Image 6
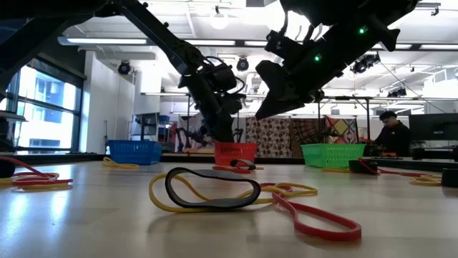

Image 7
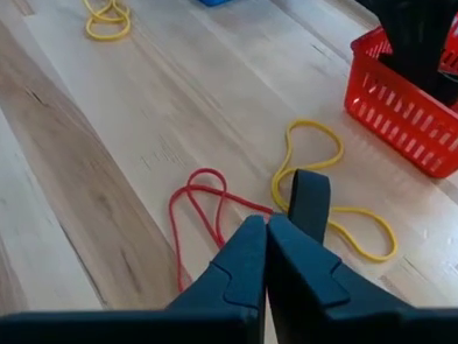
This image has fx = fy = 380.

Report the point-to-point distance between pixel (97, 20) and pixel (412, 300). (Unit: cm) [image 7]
Straight line: 31.1 cm.
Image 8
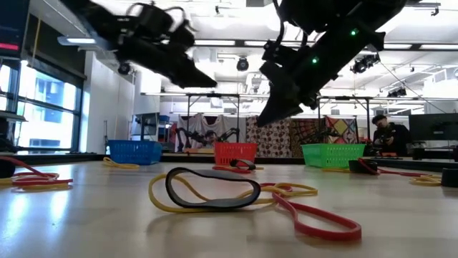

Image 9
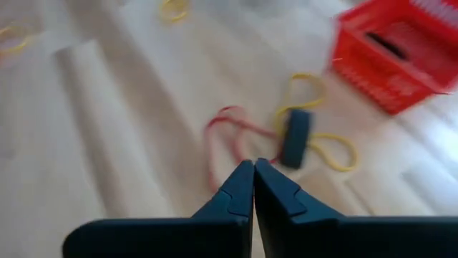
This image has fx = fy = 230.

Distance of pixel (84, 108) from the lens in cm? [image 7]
The depth is 25.6 cm.
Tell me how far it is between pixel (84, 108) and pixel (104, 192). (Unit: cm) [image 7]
About 7.1 cm.
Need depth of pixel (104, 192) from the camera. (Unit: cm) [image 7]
Maybe 21.9 cm.
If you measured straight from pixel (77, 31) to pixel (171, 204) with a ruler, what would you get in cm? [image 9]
roughly 23.8 cm
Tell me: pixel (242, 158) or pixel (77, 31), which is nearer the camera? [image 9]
Pixel (242, 158), it seems.
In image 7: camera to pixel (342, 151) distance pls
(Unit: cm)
Around 26.4 cm.
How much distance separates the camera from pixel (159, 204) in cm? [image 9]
Estimated at 17.8 cm.
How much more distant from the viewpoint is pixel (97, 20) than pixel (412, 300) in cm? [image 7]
About 11.0 cm further away.
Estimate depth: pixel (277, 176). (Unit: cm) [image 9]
It's roughly 8.4 cm from the lens.
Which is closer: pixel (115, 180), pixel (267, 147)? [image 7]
Pixel (115, 180) is the nearer one.
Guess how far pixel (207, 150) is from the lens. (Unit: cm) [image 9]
About 20.2 cm.
